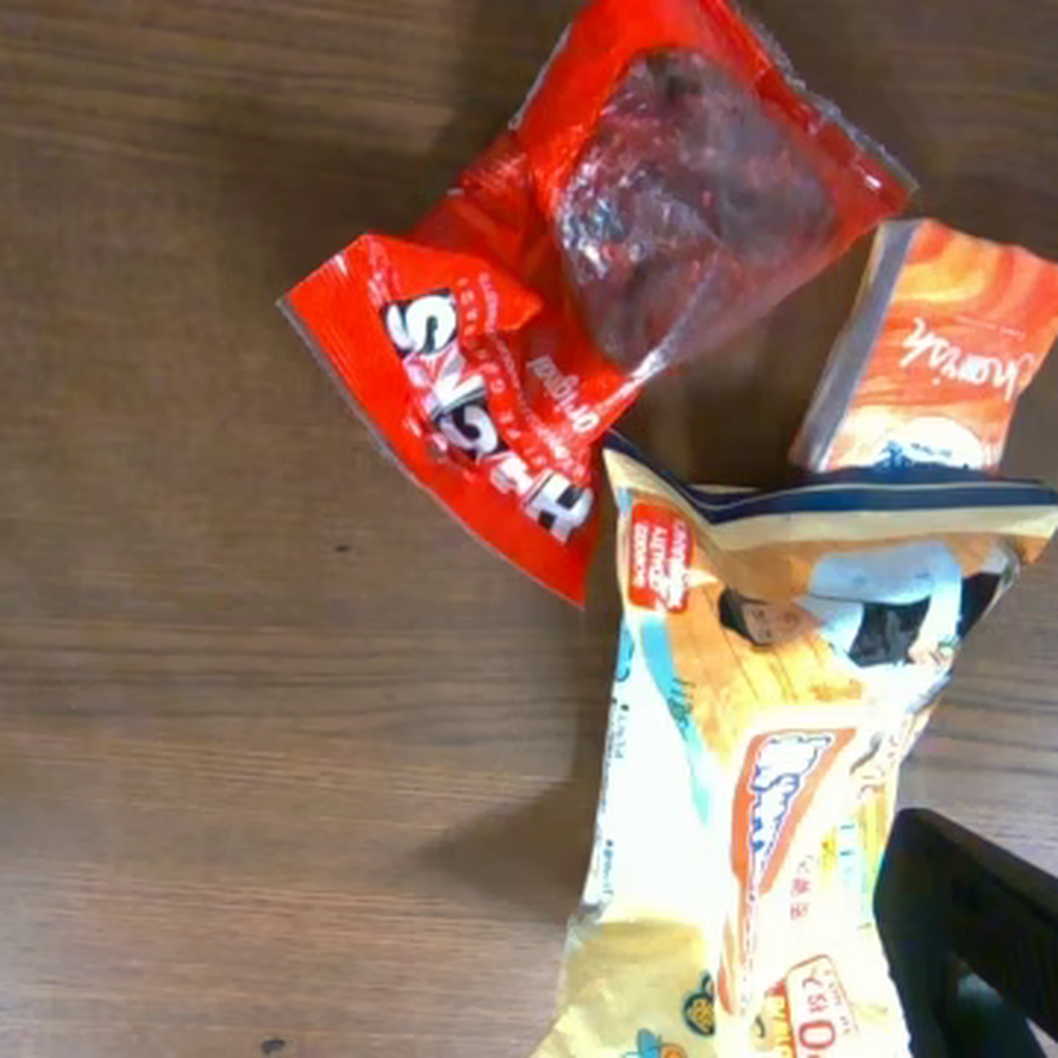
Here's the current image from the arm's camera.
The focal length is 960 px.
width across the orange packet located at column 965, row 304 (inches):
2.0
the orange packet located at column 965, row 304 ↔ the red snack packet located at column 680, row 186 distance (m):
0.086
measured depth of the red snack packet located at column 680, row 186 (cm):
24.2
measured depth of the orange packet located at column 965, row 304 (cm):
25.6
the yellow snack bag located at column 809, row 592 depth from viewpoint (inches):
9.7
